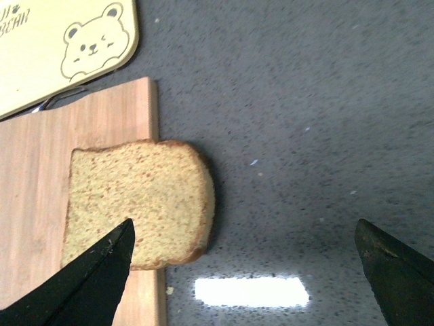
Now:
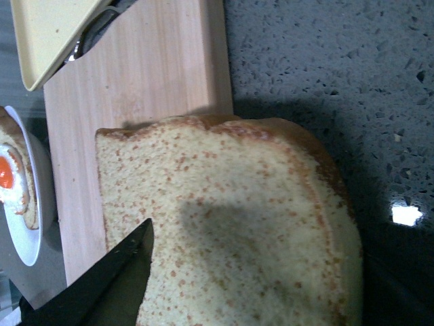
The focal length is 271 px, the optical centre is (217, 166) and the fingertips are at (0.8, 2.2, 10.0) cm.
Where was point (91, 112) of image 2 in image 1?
[54, 144]
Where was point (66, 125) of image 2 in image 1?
[18, 154]
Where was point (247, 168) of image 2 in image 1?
[173, 157]
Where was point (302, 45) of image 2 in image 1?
[198, 117]
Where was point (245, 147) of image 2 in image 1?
[172, 149]
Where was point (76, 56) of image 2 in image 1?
[41, 109]
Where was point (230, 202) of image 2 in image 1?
[164, 171]
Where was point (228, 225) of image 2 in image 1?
[163, 181]
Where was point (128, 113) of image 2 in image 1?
[92, 144]
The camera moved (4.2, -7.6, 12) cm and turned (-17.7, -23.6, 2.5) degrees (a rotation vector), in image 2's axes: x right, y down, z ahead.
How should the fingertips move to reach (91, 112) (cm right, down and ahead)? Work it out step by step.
Same point in image 1: (54, 144)
Lens distortion: small
Without the rotation = (54, 144) rotated by (17.7, 23.6, -2.5) degrees = (174, 68)
Parallax in x = 174 - 91 = 83 px
Pixels from centre = 174 - 217 = -43 px
Depth = (focal length * move right - pixels from centre * move ahead) / parallax = (271 * 4.2 - (-43) * 12) / 83 = (1138.2 - (-516)) / 83 = 1654.2 / 83 = 19.9 cm
Right of the camera = (x - centre x) * depth / focal length = (91 - 217) * 19.9 / 271 = -9.3 cm
Down from the camera = (y - centre y) * depth / focal length = (112 - 166) * 19.9 / 271 = -4.0 cm
Offset = (right, down, depth) - fingertips = (-9.3, -4.0, 19.9) - (0.8, 2.2, 10.0) = (-10.1, -6.2, 9.9) cm
Between the fingers? no
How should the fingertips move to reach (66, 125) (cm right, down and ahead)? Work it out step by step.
Same point in image 1: (18, 154)
Lens distortion: small
Without the rotation = (18, 154) rotated by (17.7, 23.6, -2.5) degrees = (149, 81)
Parallax in x = 149 - 66 = 83 px
Pixels from centre = 149 - 217 = -68 px
Depth = (focal length * move right - pixels from centre * move ahead) / parallax = (271 * 4.2 - (-68) * 12) / 83 = (1138.2 - (-816)) / 83 = 1954.2 / 83 = 23.5 cm
Right of the camera: about -13.2 cm
Down from the camera: about -3.6 cm
Offset = (right, down, depth) - fingertips = (-13.2, -3.6, 23.5) - (0.8, 2.2, 10.0) = (-14.0, -5.8, 13.5) cm
Between the fingers? no
